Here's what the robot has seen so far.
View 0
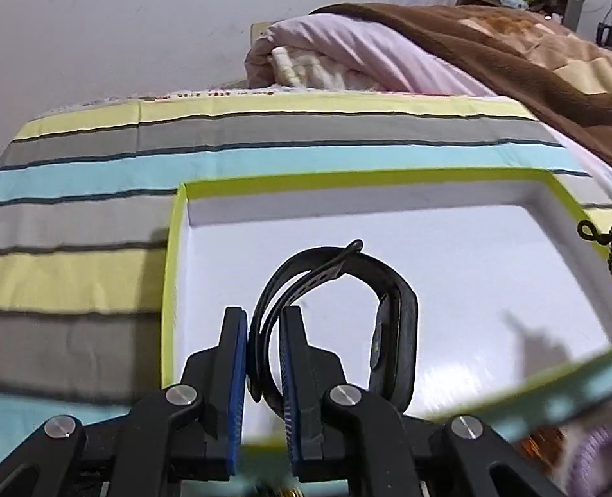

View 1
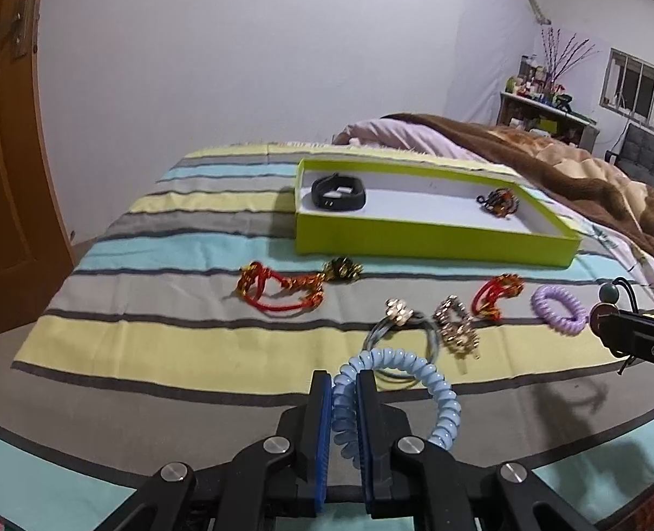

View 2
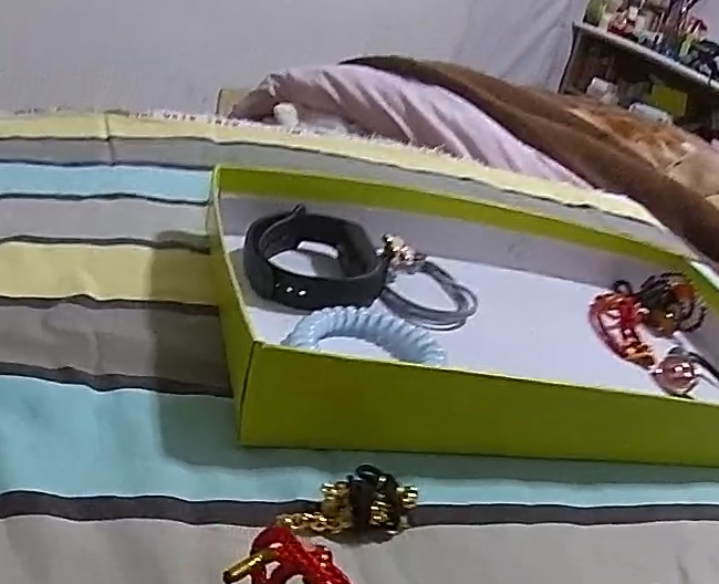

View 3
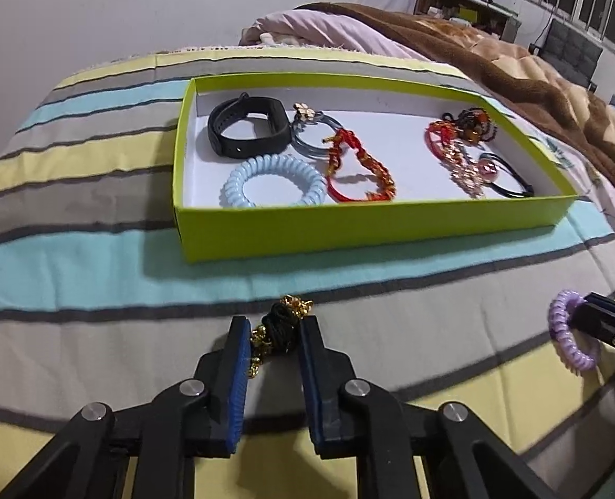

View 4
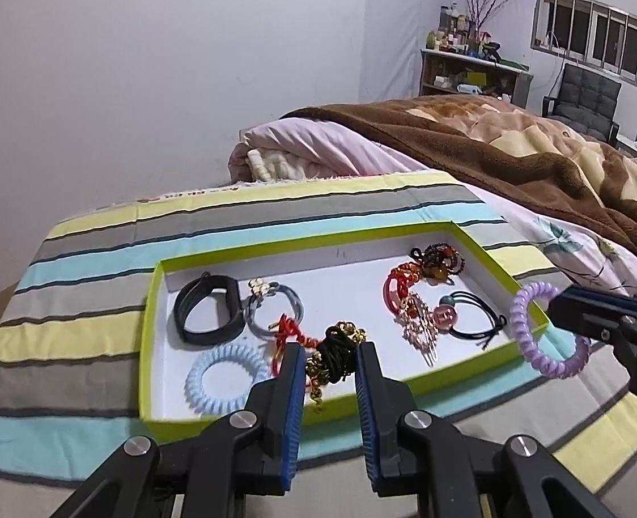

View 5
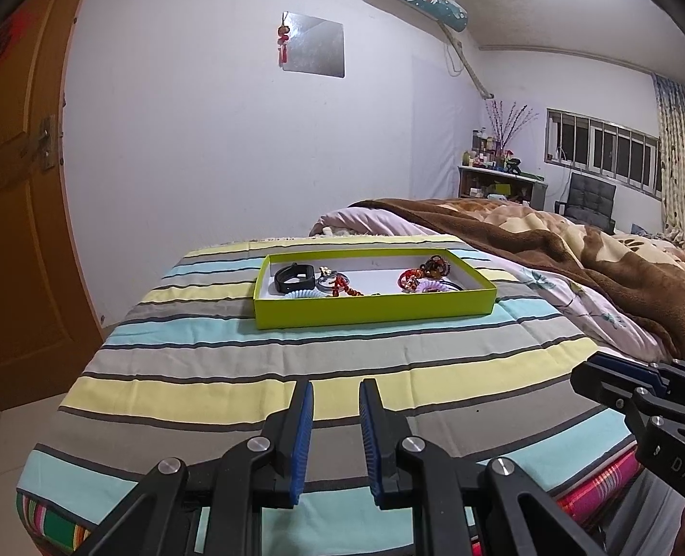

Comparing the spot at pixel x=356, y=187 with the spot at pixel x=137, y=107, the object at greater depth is the spot at pixel x=356, y=187.
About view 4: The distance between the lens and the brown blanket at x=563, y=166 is 606 millimeters.
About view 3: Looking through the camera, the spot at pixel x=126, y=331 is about 117 millimeters away.
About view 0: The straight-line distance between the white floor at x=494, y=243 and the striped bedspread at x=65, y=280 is 279 millimeters.
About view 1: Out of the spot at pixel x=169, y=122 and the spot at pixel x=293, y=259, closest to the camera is the spot at pixel x=293, y=259.
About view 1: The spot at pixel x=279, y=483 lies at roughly 65 millimeters from the camera.
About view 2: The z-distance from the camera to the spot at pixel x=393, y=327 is 252 millimeters.
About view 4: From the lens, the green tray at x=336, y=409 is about 183 millimeters away.
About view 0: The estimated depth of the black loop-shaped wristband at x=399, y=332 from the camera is 123 millimeters.
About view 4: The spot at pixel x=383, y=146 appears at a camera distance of 652 millimeters.
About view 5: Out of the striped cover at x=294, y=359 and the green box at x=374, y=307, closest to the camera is the striped cover.
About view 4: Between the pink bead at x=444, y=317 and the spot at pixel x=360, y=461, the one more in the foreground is the spot at pixel x=360, y=461.
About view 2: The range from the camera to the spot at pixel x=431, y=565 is 169 millimeters.
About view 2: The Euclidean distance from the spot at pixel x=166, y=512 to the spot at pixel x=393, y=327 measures 118 millimeters.
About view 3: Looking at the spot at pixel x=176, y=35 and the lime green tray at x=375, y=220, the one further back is the spot at pixel x=176, y=35.
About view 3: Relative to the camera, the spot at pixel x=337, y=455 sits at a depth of 68 millimeters.
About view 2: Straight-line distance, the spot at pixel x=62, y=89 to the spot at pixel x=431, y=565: 1289 millimeters.
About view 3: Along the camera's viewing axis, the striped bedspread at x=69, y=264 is 130 millimeters out.
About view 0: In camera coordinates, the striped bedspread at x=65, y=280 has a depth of 202 millimeters.
